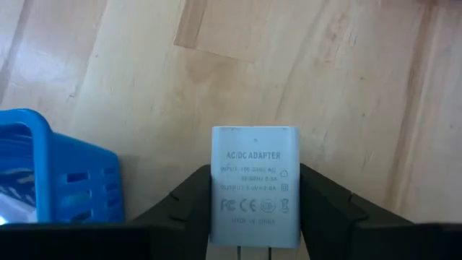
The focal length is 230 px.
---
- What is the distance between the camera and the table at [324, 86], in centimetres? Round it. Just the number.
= 11
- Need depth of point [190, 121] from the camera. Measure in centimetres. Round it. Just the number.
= 11
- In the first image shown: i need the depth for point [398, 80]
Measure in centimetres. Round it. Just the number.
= 11
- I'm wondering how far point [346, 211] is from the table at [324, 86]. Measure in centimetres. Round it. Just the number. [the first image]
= 6
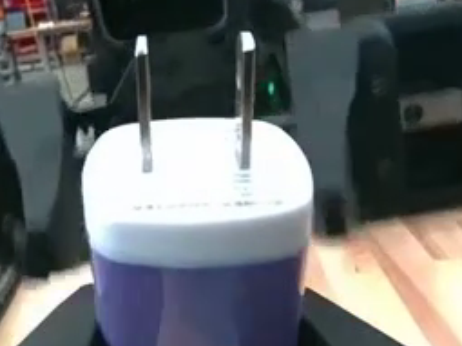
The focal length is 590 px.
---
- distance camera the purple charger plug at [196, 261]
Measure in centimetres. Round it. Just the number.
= 7
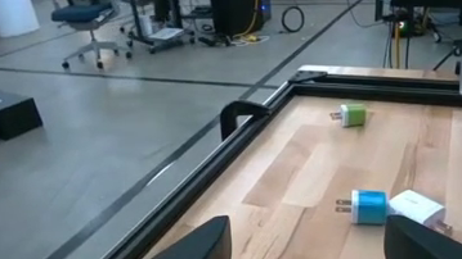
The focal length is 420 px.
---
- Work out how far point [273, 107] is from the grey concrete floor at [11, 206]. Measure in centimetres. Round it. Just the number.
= 191
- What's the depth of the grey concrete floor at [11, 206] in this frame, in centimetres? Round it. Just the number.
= 215
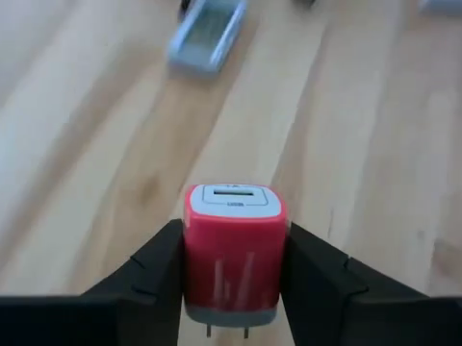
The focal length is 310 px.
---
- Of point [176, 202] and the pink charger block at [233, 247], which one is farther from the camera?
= point [176, 202]
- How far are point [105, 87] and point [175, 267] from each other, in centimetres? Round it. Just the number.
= 15
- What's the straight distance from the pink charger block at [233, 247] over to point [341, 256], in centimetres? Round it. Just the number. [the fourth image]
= 3
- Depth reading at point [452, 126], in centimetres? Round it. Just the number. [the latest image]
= 20
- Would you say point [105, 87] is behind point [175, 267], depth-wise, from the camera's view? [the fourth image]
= Yes.
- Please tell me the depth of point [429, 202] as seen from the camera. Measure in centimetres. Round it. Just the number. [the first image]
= 10
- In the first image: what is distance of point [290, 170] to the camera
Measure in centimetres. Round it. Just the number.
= 9
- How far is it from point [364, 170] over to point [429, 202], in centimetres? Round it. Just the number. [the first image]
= 3
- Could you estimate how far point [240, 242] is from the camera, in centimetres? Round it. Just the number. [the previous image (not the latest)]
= 42
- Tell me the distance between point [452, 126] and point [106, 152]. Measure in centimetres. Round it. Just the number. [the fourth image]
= 20
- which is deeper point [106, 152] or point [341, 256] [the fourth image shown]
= point [106, 152]
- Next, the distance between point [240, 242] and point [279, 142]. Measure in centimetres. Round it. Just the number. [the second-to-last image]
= 22
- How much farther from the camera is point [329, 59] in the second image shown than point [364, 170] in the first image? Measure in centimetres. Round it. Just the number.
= 5
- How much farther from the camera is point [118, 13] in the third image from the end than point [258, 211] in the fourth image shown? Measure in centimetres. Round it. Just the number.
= 10
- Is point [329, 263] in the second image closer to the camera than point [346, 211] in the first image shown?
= No.
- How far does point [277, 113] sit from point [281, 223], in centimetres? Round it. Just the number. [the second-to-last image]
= 29
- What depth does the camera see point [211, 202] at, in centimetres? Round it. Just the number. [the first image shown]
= 9
